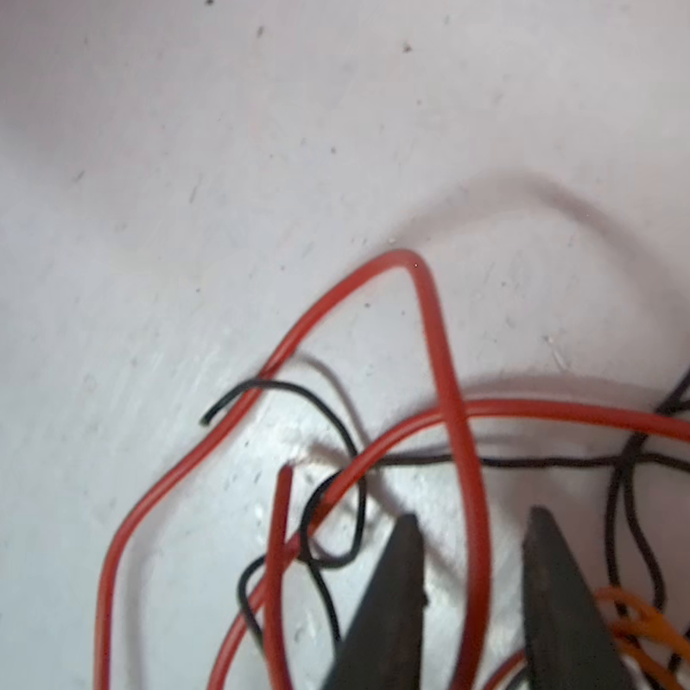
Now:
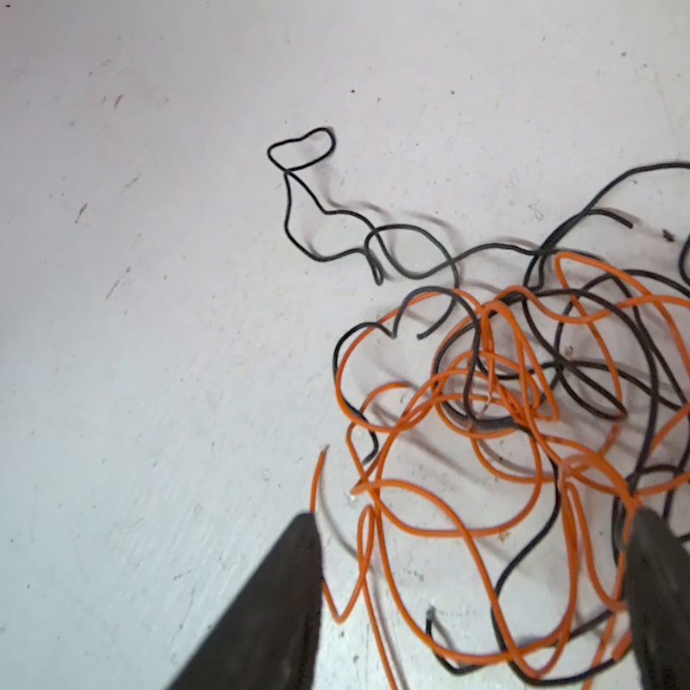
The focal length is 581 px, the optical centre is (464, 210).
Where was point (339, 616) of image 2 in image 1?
out of view
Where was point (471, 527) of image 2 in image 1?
out of view
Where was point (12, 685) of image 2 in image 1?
out of view
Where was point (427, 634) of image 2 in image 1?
out of view
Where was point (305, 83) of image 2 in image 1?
out of view
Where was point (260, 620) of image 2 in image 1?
on the gripper
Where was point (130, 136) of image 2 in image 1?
out of view
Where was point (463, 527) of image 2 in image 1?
out of view
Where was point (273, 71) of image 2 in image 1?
out of view
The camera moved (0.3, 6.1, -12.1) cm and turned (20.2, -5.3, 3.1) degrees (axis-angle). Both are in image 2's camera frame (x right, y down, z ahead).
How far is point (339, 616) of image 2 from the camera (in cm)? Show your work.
In image 1: out of view, so can't triangulate
Estimated depth ≈ 18.9 cm
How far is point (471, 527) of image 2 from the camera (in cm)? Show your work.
In image 1: out of view, so can't triangulate
Estimated depth ≈ 18.4 cm
